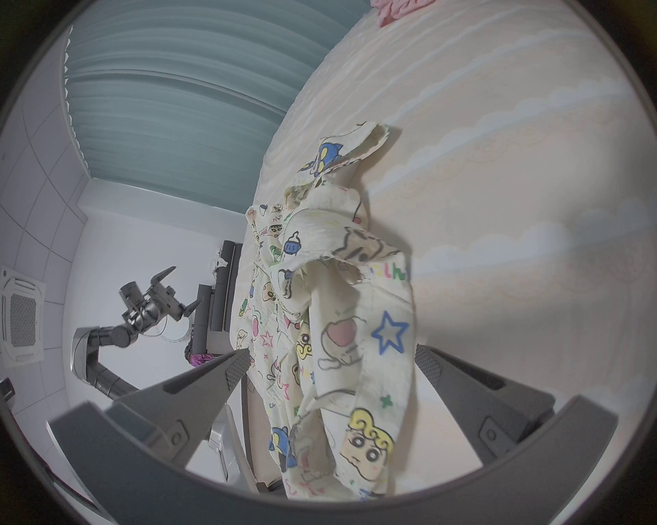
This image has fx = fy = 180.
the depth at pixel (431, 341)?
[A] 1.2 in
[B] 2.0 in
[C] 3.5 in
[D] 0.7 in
[C]
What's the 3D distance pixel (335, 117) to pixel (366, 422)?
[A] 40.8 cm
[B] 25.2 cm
[A]
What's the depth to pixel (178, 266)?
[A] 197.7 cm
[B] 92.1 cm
[A]
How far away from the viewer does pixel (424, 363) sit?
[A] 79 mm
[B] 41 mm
[A]
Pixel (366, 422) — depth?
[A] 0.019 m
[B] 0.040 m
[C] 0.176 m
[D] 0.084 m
[D]
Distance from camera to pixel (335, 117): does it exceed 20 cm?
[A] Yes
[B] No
[A]
